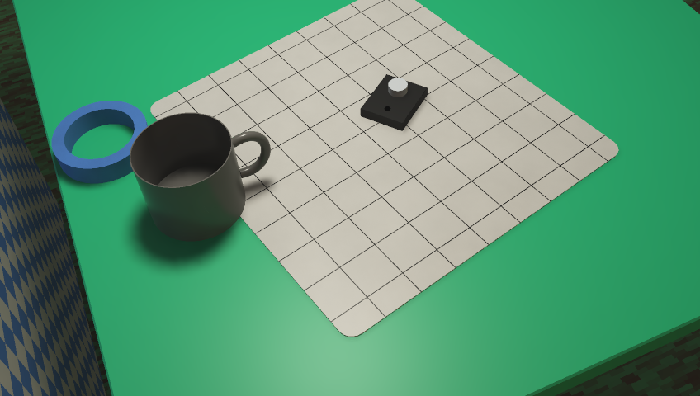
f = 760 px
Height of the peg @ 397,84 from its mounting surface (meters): 0.009 m
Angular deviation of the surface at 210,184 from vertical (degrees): 0 deg
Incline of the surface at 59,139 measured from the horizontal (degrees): 0 deg
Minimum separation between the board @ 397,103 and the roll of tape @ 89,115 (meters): 0.235 m
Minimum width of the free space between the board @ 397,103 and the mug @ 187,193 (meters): 0.127 m
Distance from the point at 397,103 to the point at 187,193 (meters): 0.272 m
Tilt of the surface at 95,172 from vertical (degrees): 1 deg
